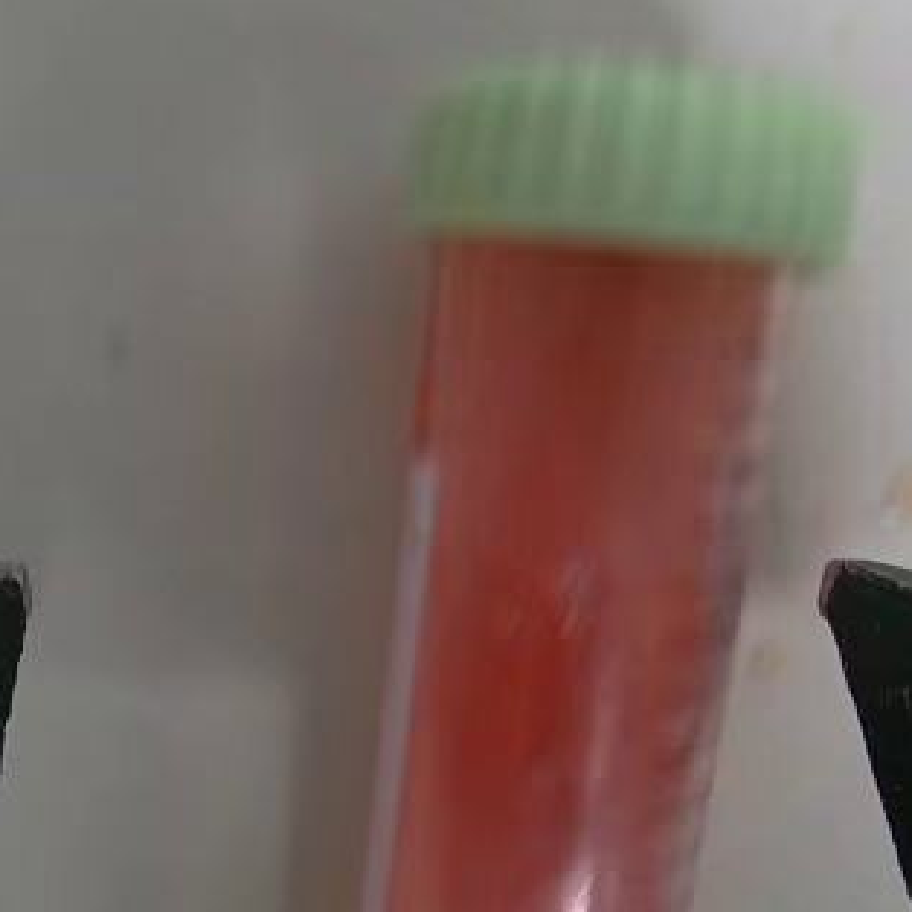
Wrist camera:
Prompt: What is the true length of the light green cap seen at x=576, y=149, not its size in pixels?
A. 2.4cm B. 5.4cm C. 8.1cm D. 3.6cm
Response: D

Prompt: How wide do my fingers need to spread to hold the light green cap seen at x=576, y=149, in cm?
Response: 1.3cm

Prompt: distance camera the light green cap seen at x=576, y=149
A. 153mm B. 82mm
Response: B

